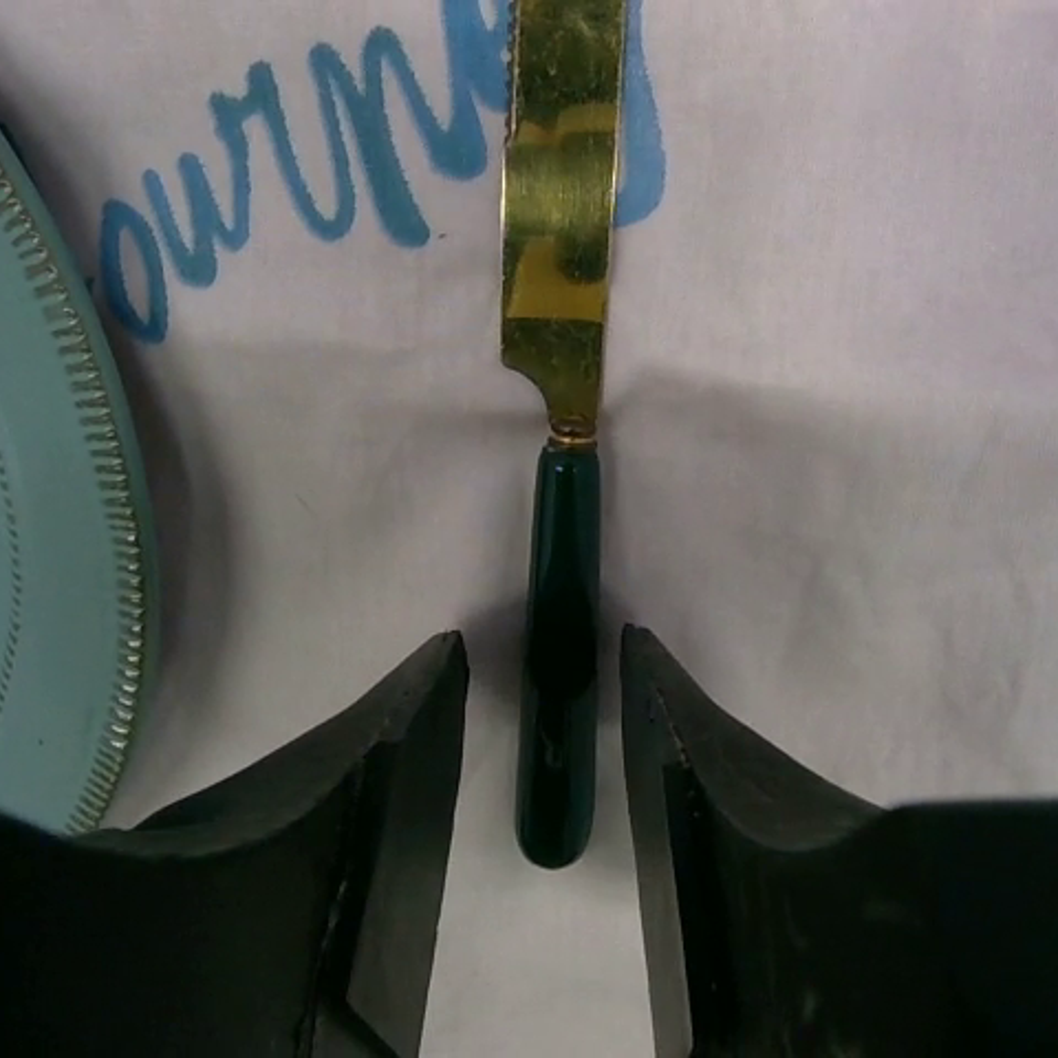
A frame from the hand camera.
### Measure how far the teal plate near 7,527 and the dark green handle near 556,699 are from each other. Roughly is fine.
Best guess: 10 centimetres.

### Wider than 2.9 centimetres? I mean the dark green handle near 556,699.
no

